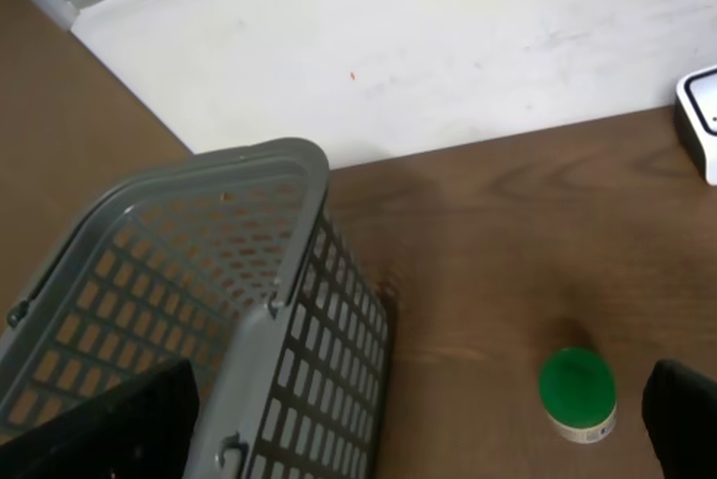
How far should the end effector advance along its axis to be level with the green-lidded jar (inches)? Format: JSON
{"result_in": 9.5}
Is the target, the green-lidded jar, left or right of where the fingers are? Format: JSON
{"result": "right"}
